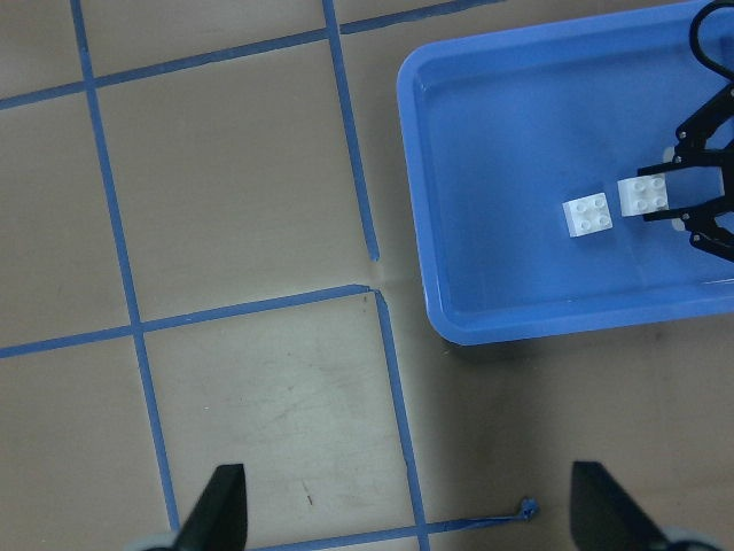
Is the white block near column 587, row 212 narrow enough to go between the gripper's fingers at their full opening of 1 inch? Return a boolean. false
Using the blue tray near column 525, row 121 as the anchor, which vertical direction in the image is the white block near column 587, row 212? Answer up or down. down
